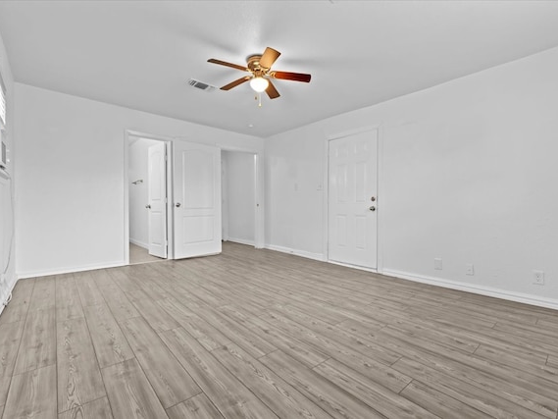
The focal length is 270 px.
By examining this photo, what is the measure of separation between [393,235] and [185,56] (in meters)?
3.35

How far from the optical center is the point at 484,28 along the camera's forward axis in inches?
90.2

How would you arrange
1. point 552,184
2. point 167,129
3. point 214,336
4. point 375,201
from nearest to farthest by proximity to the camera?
point 214,336 → point 552,184 → point 375,201 → point 167,129

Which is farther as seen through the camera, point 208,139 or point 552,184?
point 208,139

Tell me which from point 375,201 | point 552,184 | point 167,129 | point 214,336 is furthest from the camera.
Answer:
point 167,129

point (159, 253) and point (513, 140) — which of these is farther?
point (159, 253)

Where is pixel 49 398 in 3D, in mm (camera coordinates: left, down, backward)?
(1152, 952, -1406)

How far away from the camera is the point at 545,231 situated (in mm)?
2626

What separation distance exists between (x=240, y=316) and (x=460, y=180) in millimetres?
2904

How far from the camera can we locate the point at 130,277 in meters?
3.73

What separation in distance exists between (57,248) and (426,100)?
209 inches

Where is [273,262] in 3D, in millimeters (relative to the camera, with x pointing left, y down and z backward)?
(95, 913, -4722)

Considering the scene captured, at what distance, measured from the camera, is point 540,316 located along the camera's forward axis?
7.86 feet

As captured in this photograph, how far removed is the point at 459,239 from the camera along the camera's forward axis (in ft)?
10.5

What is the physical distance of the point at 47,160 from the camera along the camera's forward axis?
3.78 metres

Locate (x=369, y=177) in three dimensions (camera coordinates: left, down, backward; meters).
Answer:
(-1.37, -0.49, -4.11)

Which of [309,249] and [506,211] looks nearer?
[506,211]

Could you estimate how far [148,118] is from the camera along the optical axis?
4617mm

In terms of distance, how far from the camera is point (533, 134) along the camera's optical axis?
2.69 m

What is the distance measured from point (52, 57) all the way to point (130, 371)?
3216 mm

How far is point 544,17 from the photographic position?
214 centimetres

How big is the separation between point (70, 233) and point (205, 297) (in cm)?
246

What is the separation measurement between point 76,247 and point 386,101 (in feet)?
16.1
